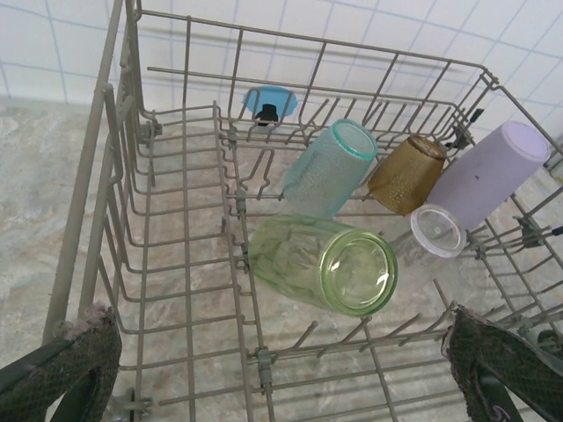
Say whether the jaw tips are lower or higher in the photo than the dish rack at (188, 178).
Lower
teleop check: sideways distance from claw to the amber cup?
Right 139 mm
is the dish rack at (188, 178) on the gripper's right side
No
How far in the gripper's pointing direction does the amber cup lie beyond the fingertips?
Around 305 mm
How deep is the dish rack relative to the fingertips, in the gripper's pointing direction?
Around 355 mm
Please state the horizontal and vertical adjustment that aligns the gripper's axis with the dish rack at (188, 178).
Left 124 mm, then down 96 mm
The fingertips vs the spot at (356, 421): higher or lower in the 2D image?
Higher
